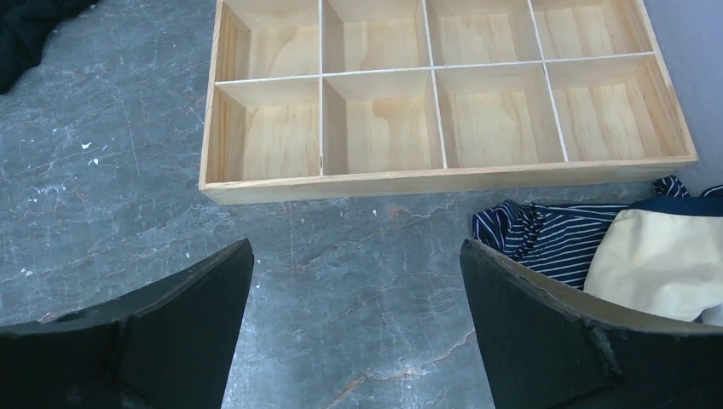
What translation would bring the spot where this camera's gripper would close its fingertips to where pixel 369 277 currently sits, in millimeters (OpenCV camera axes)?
(11, 51, 199)

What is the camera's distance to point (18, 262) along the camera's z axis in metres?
0.370

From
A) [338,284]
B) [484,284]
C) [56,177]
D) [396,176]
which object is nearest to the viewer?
[484,284]

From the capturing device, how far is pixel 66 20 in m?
0.463

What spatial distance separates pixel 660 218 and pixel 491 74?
0.195 m

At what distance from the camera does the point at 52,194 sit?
39.1 cm

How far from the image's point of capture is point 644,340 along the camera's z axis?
54 mm

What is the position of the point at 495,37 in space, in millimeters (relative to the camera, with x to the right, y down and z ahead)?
(156, -192, 419)

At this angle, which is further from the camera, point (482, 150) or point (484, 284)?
point (482, 150)

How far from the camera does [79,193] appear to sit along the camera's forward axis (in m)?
0.390

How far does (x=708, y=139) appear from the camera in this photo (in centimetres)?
34.2

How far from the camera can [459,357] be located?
1.063 ft

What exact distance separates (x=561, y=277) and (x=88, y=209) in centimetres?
47.3

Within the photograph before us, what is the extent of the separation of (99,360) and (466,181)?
12.55 inches

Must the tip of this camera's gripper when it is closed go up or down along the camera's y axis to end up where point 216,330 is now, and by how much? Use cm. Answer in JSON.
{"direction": "down", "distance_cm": 2.2}

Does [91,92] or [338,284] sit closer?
[338,284]

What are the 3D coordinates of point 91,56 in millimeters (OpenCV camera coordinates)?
(-326, -182, 445)

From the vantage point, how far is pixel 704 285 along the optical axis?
27.3cm

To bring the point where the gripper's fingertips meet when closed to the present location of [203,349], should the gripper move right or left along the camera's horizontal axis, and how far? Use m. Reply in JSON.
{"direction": "left", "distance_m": 0.042}

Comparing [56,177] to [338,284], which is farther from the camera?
[56,177]

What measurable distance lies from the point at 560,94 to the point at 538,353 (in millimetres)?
382

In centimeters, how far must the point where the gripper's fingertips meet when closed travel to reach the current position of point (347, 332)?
21.0

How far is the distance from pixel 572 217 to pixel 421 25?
248mm

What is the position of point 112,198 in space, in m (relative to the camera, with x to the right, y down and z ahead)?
(-0.262, -0.007, 0.386)

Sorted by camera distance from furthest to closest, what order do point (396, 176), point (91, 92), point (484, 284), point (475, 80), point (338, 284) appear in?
point (91, 92) → point (475, 80) → point (338, 284) → point (396, 176) → point (484, 284)

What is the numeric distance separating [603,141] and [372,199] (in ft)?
0.795

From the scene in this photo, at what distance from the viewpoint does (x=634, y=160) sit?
0.321 meters
